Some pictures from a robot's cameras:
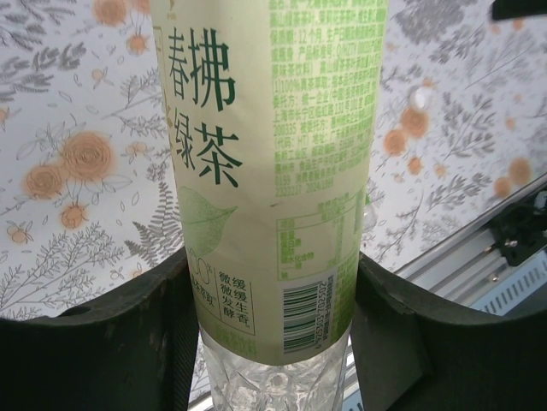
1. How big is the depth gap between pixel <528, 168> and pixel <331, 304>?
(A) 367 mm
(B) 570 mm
A
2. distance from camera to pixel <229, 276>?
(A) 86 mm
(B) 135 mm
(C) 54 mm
A
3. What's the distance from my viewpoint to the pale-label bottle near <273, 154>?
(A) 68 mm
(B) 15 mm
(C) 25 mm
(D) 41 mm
A
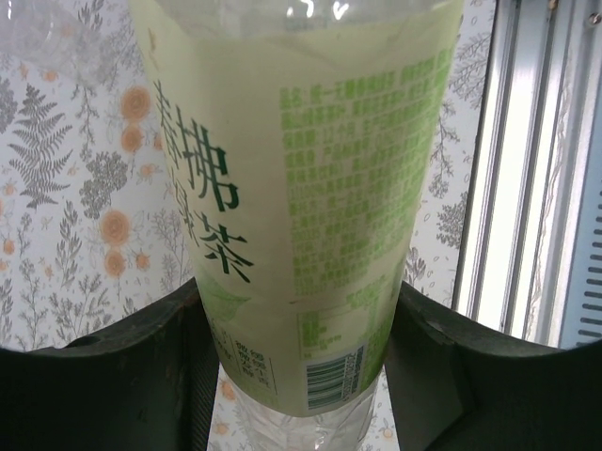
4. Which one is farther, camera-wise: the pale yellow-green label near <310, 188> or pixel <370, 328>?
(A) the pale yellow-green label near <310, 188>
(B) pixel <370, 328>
B
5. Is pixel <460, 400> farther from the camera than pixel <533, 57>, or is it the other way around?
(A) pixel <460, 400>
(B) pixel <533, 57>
B
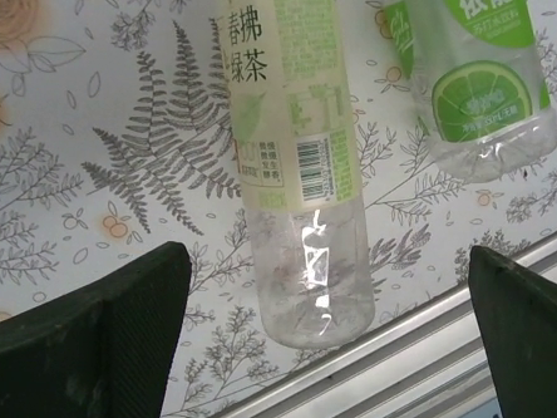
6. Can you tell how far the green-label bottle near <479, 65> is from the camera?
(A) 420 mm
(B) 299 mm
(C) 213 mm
C
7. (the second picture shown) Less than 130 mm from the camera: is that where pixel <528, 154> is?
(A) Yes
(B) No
B
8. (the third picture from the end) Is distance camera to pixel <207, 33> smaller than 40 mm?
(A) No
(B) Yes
A
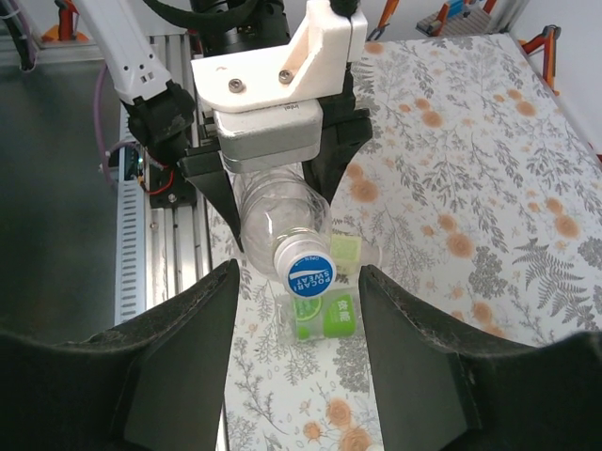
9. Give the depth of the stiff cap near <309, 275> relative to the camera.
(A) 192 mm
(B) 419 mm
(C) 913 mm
A
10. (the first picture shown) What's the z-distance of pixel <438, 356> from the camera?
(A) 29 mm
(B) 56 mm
B
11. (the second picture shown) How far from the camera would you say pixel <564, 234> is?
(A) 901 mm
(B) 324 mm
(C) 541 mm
B
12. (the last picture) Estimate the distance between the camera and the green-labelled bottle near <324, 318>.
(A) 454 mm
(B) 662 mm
A
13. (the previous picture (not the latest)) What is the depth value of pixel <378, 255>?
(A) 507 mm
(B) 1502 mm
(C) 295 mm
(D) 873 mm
C
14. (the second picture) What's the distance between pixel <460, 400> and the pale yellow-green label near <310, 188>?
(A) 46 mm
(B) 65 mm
A
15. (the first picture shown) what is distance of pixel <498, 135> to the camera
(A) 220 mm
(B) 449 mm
B
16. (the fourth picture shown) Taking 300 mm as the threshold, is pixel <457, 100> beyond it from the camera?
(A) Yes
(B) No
A
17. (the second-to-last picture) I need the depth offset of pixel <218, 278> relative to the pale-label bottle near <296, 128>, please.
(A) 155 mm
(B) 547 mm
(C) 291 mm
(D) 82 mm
D
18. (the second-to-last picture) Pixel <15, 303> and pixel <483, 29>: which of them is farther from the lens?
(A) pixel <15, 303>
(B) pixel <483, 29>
A
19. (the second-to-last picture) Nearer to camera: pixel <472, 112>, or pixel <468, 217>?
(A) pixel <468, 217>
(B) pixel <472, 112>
B
